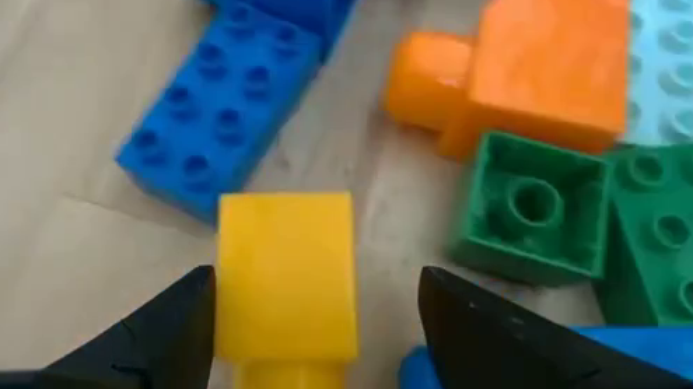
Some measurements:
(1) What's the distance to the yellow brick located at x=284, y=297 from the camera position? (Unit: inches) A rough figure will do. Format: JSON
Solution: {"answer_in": 4}
